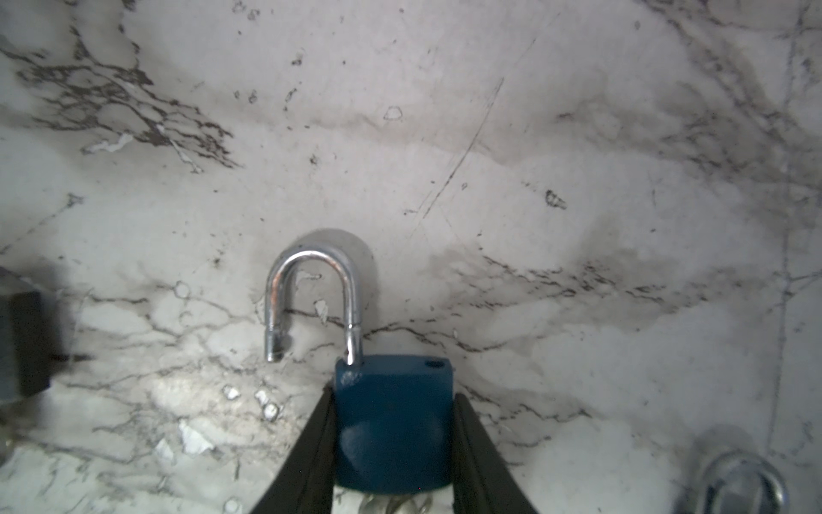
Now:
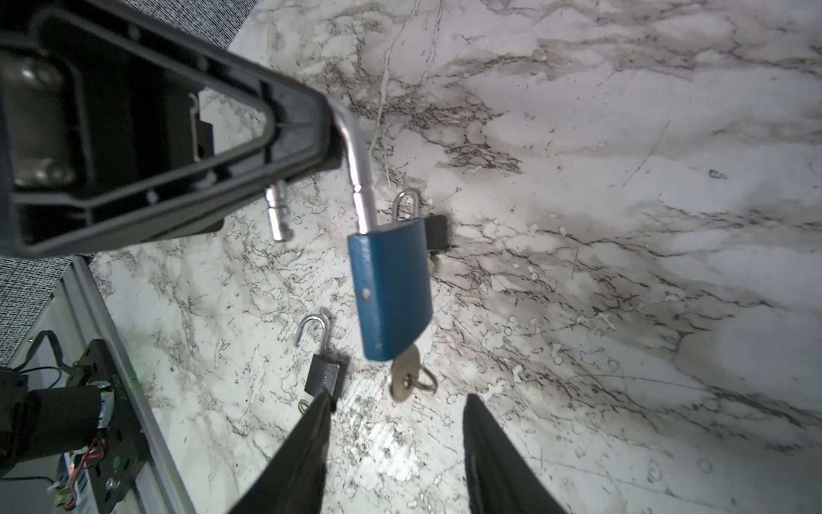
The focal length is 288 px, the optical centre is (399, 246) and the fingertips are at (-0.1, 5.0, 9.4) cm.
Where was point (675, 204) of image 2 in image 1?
[498, 254]
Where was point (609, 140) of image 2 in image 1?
[405, 105]
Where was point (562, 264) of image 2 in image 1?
[322, 379]
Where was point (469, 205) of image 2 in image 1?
[108, 247]
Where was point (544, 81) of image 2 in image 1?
out of view
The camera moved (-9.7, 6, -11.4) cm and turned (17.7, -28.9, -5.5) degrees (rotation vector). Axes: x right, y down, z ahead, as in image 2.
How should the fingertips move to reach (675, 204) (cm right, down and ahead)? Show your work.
Match in image 1: (498, 254)
Lens distortion: small
Without the rotation = (498, 254) rotated by (-17.7, 28.9, 5.5) degrees = (731, 398)
Disparity in y = 398 - 204 = 194 px
Pixels from centre = 398 - 246 = 152 px
Depth = (focal length * move down - pixels from centre * move ahead) / disparity = (288 * 6 - 152 * (-11.4)) / 194 = (1728 - (-1732.8)) / 194 = 3460.8 / 194 = 17.8 cm
Right of the camera: about 17.2 cm
Down from the camera: about -2.4 cm
From the fingertips = (right, down, depth) - fingertips = (17.2, -2.4, 17.8) - (-0.1, 5.0, 9.4) = (17.3, -7.4, 8.4) cm
Between the fingers? no
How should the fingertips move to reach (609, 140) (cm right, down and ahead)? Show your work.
Match in image 1: (405, 105)
Lens distortion: small
Without the rotation = (405, 105) rotated by (-17.7, 28.9, 5.5) degrees = (569, 201)
Disparity in y = 201 - 140 = 61 px
Pixels from centre = 201 - 246 = -45 px
Depth = (focal length * move down - pixels from centre * move ahead) / disparity = (288 * 6 - (-45) * (-11.4)) / 61 = (1728 - 513) / 61 = 1215 / 61 = 19.9 cm
Right of the camera: about 14.6 cm
Down from the camera: about -7.0 cm
From the fingertips = (right, down, depth) - fingertips = (14.6, -7.0, 19.9) - (-0.1, 5.0, 9.4) = (14.7, -12.0, 10.5) cm
Between the fingers? no
